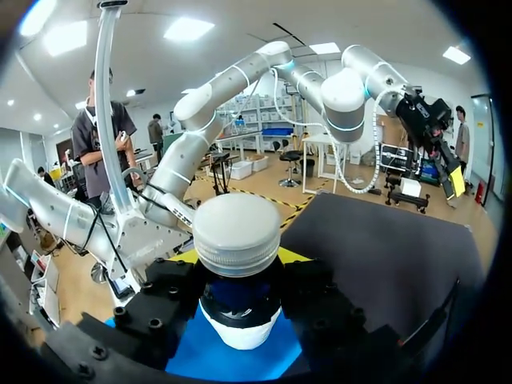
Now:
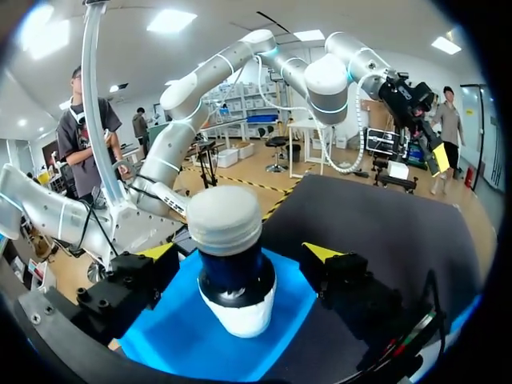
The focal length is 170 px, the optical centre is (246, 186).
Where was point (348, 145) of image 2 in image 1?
[362, 161]
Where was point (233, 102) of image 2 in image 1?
[248, 114]
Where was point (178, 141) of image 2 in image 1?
[191, 152]
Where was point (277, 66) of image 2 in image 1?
[293, 79]
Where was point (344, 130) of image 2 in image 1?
[358, 145]
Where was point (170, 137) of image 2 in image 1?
[182, 148]
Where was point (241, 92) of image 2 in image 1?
[257, 104]
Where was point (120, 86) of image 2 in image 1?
[137, 91]
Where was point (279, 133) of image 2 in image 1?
[294, 147]
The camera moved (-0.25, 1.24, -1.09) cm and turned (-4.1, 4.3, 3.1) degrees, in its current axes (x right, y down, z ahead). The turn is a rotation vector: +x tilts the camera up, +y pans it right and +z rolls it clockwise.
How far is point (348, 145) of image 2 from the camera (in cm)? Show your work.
In image 1: (362, 161)
Lens distortion: too large to triangulate
Estimated depth ≈ 339.0 cm
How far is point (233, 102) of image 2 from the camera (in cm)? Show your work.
In image 1: (248, 114)
Lens distortion: too large to triangulate
Estimated depth ≈ 443.4 cm
